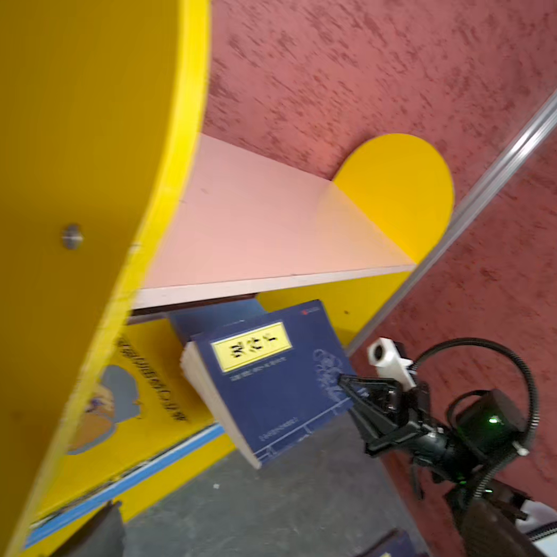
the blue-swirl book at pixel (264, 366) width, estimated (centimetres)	12.9
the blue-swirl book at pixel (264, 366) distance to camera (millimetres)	365
